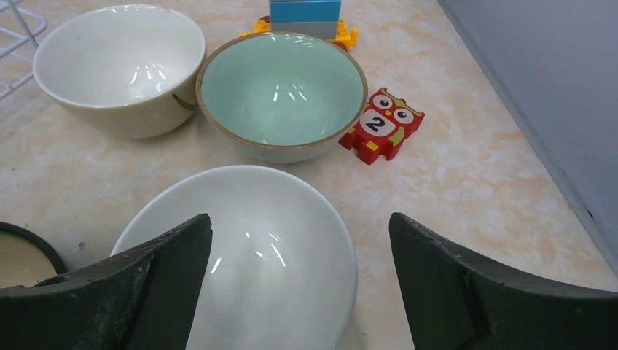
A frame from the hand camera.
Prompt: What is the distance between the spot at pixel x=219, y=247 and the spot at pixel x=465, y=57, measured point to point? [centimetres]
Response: 33.7 centimetres

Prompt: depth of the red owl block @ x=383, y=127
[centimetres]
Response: 26.6 centimetres

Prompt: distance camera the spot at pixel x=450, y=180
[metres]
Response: 0.265 metres

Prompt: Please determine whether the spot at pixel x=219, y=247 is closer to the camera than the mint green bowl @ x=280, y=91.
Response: yes

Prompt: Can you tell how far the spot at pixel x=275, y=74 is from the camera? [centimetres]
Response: 26.0 centimetres

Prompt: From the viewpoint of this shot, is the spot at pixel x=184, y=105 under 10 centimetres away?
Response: no

